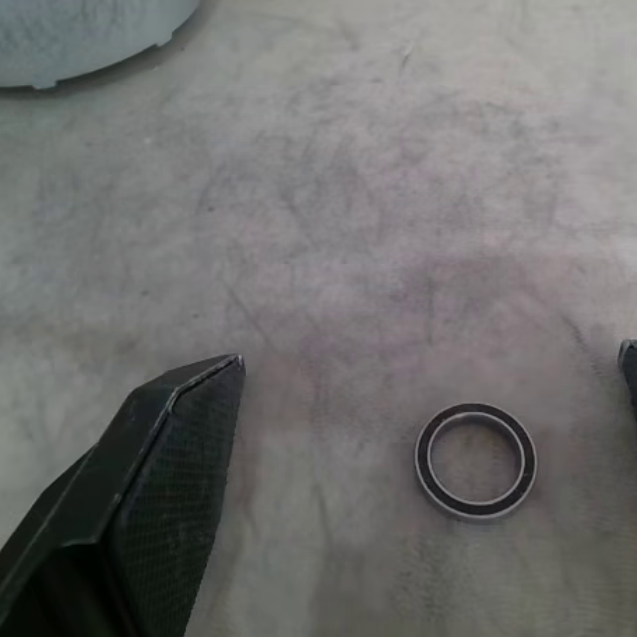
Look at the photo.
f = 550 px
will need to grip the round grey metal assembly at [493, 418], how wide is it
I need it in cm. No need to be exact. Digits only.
2
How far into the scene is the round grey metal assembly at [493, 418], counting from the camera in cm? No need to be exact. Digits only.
10
